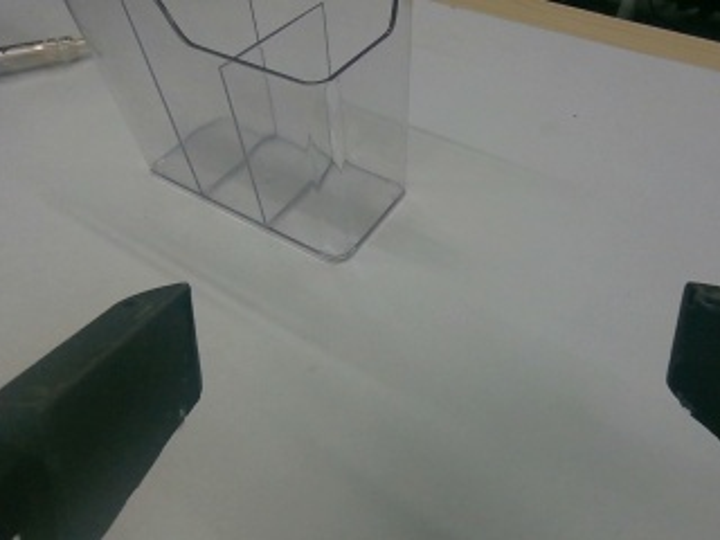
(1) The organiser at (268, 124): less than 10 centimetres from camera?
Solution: No.
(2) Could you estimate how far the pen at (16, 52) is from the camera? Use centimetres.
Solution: 34 centimetres.
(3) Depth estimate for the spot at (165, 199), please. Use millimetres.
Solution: 251 millimetres.
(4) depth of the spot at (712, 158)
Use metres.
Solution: 0.25 metres.
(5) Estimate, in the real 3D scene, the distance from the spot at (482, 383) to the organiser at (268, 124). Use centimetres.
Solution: 12 centimetres.
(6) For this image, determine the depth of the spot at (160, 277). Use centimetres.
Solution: 22 centimetres.
